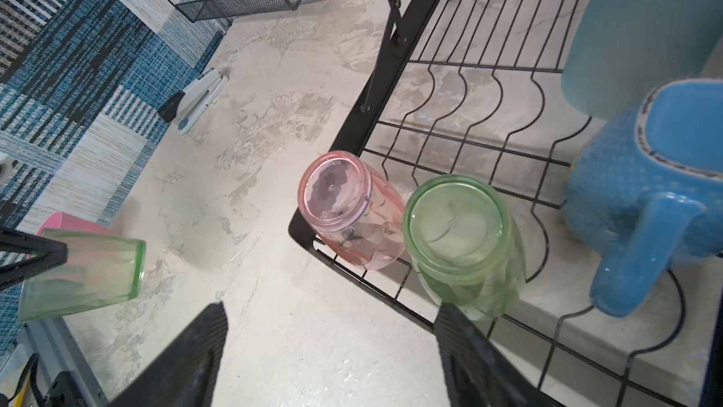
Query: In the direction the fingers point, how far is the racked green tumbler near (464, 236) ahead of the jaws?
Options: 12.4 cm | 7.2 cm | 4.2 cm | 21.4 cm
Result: 7.2 cm
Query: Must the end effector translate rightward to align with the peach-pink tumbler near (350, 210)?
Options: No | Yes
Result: Yes
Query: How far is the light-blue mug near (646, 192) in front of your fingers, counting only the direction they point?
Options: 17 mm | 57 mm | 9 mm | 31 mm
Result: 57 mm
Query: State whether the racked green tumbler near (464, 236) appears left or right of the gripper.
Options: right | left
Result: right
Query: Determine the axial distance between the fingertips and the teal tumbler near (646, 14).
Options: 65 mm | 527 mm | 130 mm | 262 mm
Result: 130 mm
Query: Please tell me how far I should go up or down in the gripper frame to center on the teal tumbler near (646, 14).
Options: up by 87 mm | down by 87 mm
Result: up by 87 mm
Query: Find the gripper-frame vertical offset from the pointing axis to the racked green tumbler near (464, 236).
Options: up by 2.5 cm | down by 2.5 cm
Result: down by 2.5 cm
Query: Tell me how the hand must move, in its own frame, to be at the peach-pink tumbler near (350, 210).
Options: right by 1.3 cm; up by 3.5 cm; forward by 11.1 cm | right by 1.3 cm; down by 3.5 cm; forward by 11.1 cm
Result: right by 1.3 cm; down by 3.5 cm; forward by 11.1 cm
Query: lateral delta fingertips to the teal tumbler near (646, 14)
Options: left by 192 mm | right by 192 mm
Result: right by 192 mm
